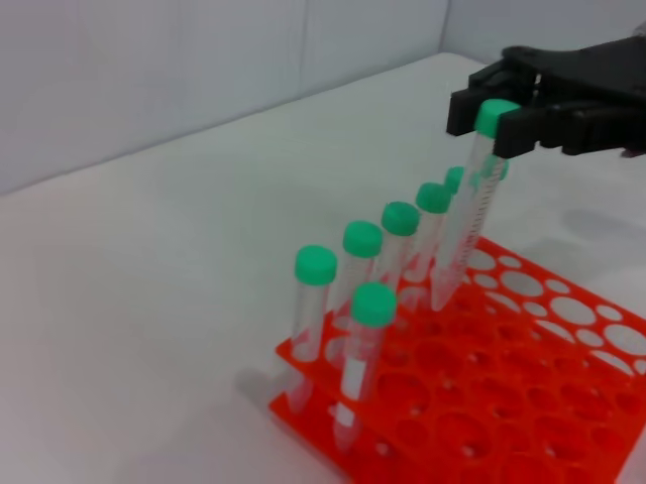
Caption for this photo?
Gripper holding a capped tube over a rack
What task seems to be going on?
A gripper is placing a tube into a rack or lifting it out.
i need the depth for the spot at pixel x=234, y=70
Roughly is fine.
67 cm
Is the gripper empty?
No, it is holding a tube by its cap end.
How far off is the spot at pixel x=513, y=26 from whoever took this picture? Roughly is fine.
96 cm
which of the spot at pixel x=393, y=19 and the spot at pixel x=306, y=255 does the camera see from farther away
The spot at pixel x=393, y=19
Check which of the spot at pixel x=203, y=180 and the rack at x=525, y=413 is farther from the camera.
The spot at pixel x=203, y=180
